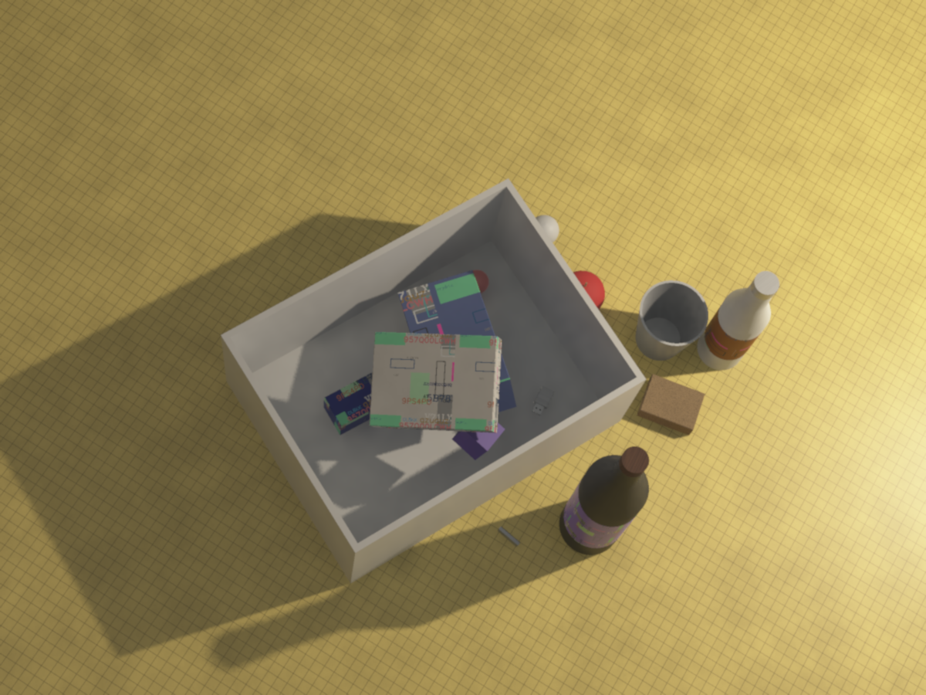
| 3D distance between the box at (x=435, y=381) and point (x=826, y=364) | 0.57 metres |
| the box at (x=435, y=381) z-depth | 1.93 metres |
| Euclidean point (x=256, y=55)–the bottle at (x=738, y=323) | 0.75 metres |
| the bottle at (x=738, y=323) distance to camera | 2.03 metres |
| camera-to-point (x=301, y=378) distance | 2.10 metres |
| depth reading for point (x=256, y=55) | 2.25 metres |
